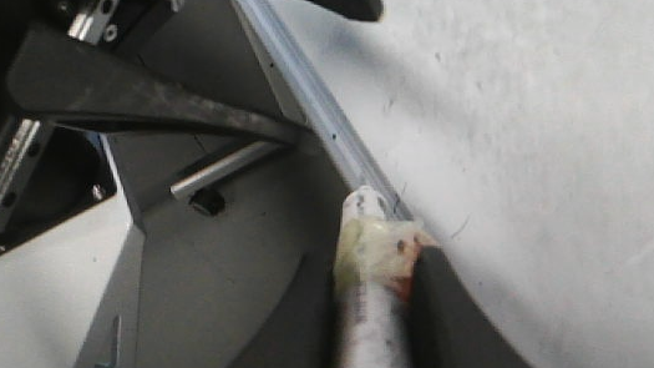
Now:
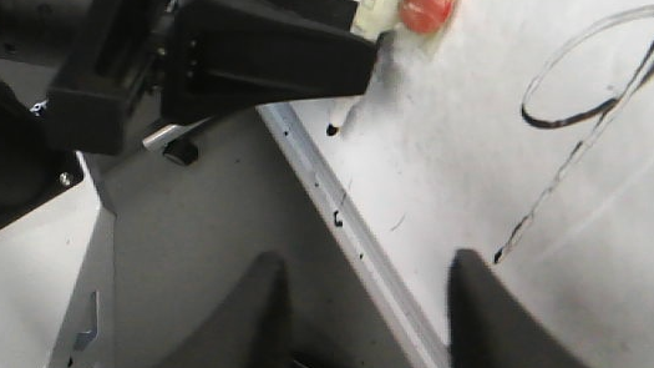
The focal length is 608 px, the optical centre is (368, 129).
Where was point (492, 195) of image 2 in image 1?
[577, 186]
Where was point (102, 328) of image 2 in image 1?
[122, 361]
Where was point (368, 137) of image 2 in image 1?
[428, 134]
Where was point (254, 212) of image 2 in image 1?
[280, 264]
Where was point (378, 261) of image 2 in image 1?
hidden
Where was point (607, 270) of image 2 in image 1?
out of view
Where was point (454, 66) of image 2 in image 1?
[533, 45]
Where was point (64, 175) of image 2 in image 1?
[96, 187]
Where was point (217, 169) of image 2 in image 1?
[245, 218]
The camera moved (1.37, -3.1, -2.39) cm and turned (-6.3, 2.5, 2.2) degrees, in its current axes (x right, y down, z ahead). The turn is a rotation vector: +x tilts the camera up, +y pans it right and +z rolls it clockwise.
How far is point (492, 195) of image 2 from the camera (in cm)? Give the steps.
Match in image 1: (577, 186)
Lens distortion: small
Corrected for the turn = (577, 186) rotated by (6.3, -2.5, -2.2) degrees = (548, 111)
Disparity in y = 111 - 195 = -84 px
Pixels from centre = 111 - 129 = -18 px
Depth = (focal length * move down - pixels from centre * move ahead) / disparity = (608 * (-3.1) - (-18) * (-2.39)) / (-84) = (-1884.8 - 43.02) / (-84) = -1927.82 / (-84) = 23.0 cm
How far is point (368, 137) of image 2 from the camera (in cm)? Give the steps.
Match in image 1: (428, 134)
Lens distortion: small
Corrected for the turn = (428, 134) rotated by (6.3, -2.5, -2.2) degrees = (400, 65)
Disparity in y = 65 - 137 = -72 px
Pixels from centre = 65 - 129 = -64 px
Depth = (focal length * move down - pixels from centre * move ahead) / disparity = (608 * (-3.1) - (-64) * (-2.39)) / (-72) = (-1884.8 - 152.96) / (-72) = -2037.76 / (-72) = 28.3 cm
